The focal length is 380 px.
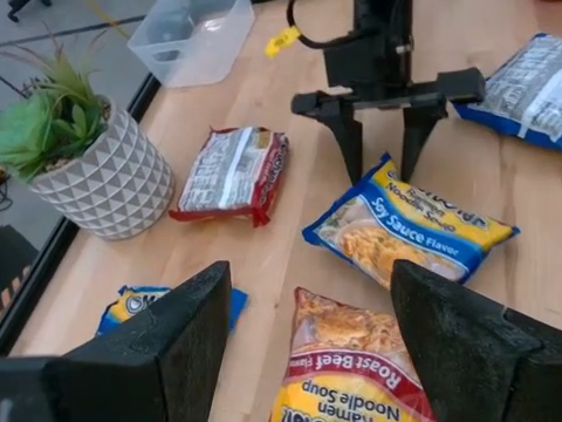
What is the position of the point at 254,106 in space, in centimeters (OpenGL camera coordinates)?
(-3.6, 14.4, -52.4)

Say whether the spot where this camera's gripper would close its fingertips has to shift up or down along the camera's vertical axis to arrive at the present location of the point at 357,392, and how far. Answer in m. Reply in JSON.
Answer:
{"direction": "down", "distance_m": 0.098}

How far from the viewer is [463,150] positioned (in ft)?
1.245

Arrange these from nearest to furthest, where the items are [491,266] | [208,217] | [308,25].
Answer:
[491,266] < [208,217] < [308,25]

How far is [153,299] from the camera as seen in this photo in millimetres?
377

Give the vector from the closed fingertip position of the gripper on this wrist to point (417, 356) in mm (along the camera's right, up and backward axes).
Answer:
(23, -16, 17)

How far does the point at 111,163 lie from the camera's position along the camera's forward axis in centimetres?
38.3

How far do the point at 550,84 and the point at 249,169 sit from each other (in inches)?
11.63

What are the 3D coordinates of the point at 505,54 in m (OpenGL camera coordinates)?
(0.258, 0.180, -0.433)

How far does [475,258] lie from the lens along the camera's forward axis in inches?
11.38

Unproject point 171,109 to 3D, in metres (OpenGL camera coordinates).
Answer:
(-0.168, 0.155, -0.584)

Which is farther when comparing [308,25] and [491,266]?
[308,25]

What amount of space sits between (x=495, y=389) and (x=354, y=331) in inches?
8.51

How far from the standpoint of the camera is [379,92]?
0.357 m

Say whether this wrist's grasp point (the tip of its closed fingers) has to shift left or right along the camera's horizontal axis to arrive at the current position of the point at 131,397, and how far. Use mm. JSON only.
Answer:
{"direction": "left", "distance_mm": 30}

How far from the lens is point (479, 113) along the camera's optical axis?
377mm

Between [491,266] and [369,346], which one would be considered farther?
[491,266]

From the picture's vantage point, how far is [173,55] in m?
0.552

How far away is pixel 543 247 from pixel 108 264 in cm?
44.3

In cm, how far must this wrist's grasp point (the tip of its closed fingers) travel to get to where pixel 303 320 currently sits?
19.9

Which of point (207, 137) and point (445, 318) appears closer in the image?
point (445, 318)

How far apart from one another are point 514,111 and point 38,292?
0.552 metres

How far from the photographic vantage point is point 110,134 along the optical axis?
14.76 inches

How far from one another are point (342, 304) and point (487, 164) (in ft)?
0.658

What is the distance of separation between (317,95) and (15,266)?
6.521 ft

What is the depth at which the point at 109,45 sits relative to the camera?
9.616 feet

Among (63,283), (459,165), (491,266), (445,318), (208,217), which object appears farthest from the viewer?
(63,283)
